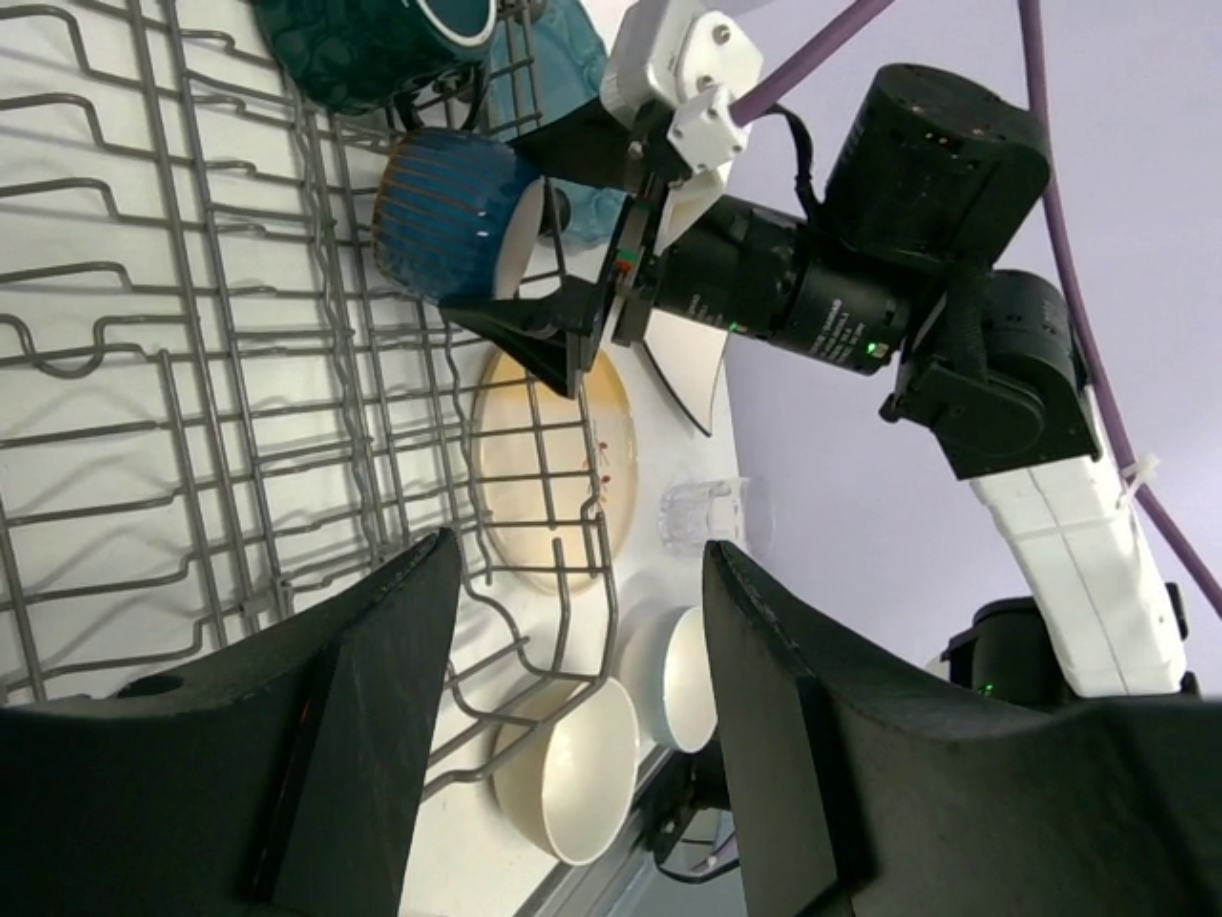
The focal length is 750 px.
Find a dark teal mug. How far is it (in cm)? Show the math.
Position in the image: (350, 52)
Opposite edges: (275, 57), (484, 57)
Span in the image = 484 - 275 = 209 px
True span ≈ 10.5 cm
Distance = focal length × true span / span in the image = 750 × 10.5 / 209 = 37.7 cm
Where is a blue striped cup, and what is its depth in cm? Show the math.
Position in the image: (461, 199)
Opposite edges: (430, 299), (482, 135)
Span in the image = √((482 - 430)² + (299 - 135)²) = 172 px
True span ≈ 8.2 cm
Distance = focal length × true span / span in the image = 750 × 8.2 / 172 = 35.8 cm
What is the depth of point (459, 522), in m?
0.471
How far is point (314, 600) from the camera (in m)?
0.379
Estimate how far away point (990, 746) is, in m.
0.043
